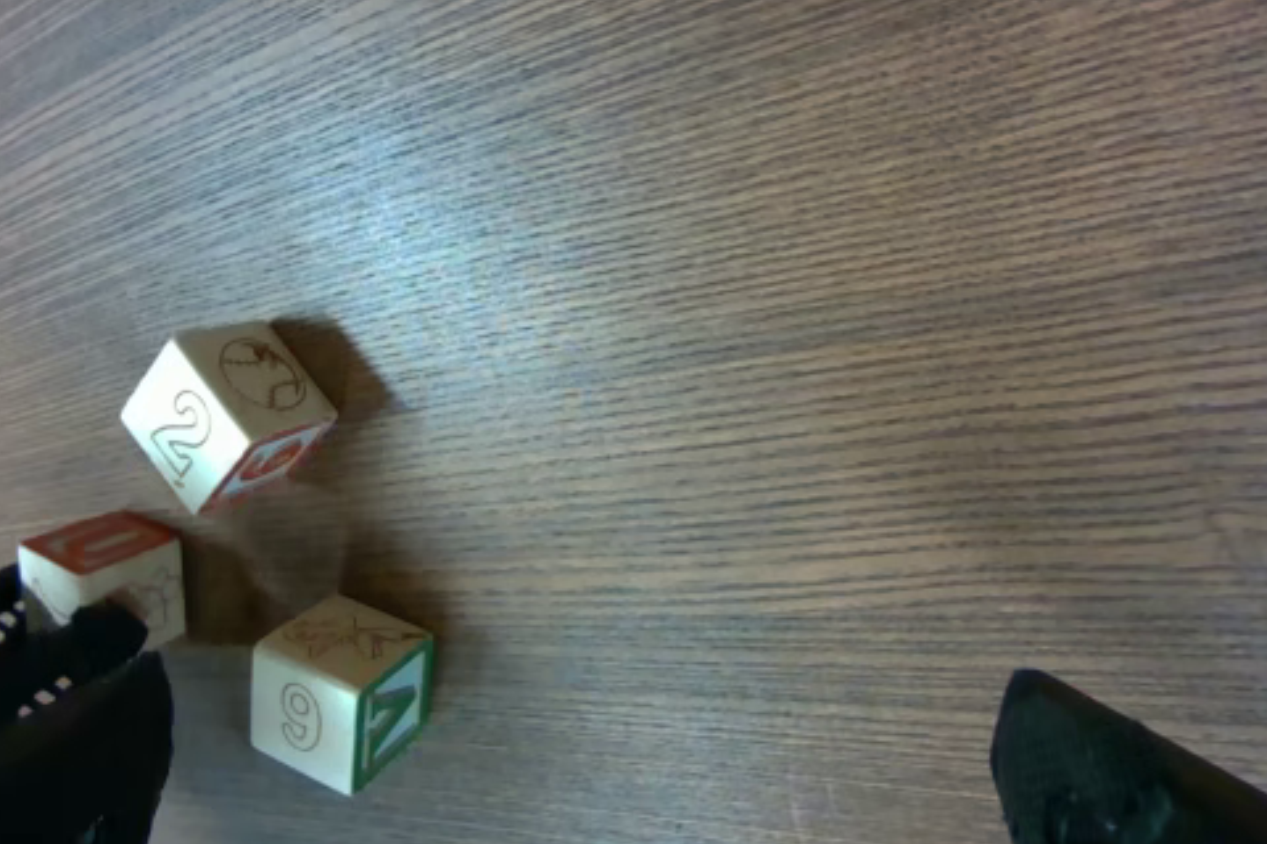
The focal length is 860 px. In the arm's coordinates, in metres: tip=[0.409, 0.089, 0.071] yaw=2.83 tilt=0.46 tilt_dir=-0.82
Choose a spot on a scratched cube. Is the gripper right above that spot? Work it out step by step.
Scratched cube: pixel (341, 665)
Spot straight below the gripper: (748, 494)
Gap right in the picture ≈ -0.085 m
Gap up in the picture ≈ -0.046 m
Picture right, in the arm's axes = (cos(yaw), sin(yaw)) = (cos(2.83), sin(2.83)) = (-0.952, 0.307)
Picture up, in the arm's axes = (-sin(yaw), cos(yaw)) = (-0.307, -0.952)
Move = gap right · picture right + gap up · picture up = -0.085 · (-0.952, 0.307) + (-0.046) · (-0.307, -0.952) = (0.095, 0.018) m
Goal = tip + move = (0.409, 0.089) + (0.095, 0.018) = (0.504, 0.107) m
Length of the move = √(0.095² + 0.018²) = 0.097 m
Lined up (within 0.02 m)? 0.097 ≥ 0.02, so no
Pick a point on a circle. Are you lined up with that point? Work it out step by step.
Circle: pixel (259, 370)
Spot straight below the gripper: (748, 494)
Gap right in the picture ≈ -0.110 m
Gap up in the picture ≈ 0.018 m
Picture right, in the arm's axes = (cos(yaw), sin(yaw)) = (cos(2.83), sin(2.83)) = (-0.952, 0.307)
Picture up, in the arm's axes = (-sin(yaw), cos(yaw)) = (-0.307, -0.952)
Move = gap right · picture right + gap up · picture up = -0.110 · (-0.952, 0.307) + 0.018 · (-0.307, -0.952) = (0.099, -0.051) m
Goal = tip + move = (0.409, 0.089) + (0.099, -0.051) = (0.508, 0.038) m
Length of the move = √(0.099² + (-0.051)²) = 0.111 m
Lined up (within 0.02 m)? 0.111 ≥ 0.02, so no
